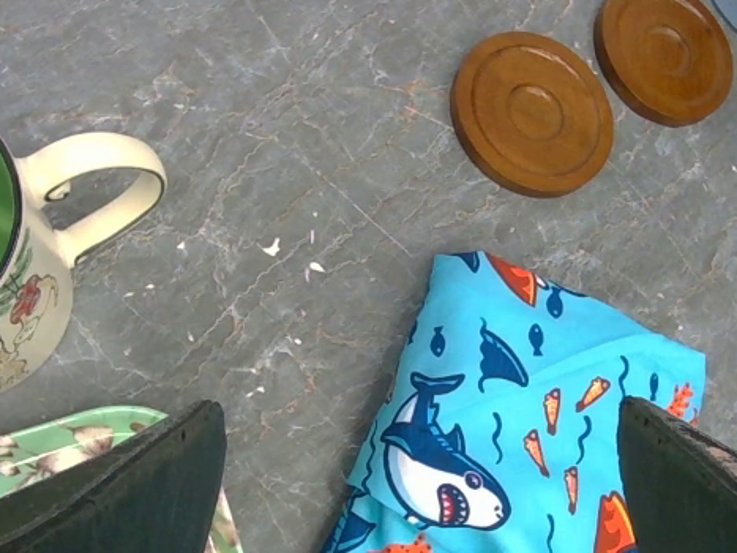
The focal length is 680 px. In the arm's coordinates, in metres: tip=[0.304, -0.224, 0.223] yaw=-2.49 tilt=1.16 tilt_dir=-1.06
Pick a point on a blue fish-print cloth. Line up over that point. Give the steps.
Blue fish-print cloth: pixel (505, 485)
Where the gripper would land: (295, 468)
Gap right in the picture ~ 0.094 m
Gap up in the picture ~ -0.010 m
Picture right, in the arm's axes = (cos(yaw), sin(yaw)) = (cos(-2.49), sin(-2.49)) = (-0.795, -0.606)
Picture up, in the arm's axes = (-sin(yaw), cos(yaw)) = (0.606, -0.795)
Move = gap right * picture right + gap up * picture up = 0.094 * (-0.795, -0.606) + (-0.010) * (0.606, -0.795) = (-0.081, -0.049) m
Goal = tip + move = (0.304, -0.224) + (-0.081, -0.049) = (0.223, -0.273) m
Distance to move = sqrt((-0.081)**2 + (-0.049)**2) = 0.095 m
Lined up before the move (within 0.02 m)? 0.095 >= 0.02, so no
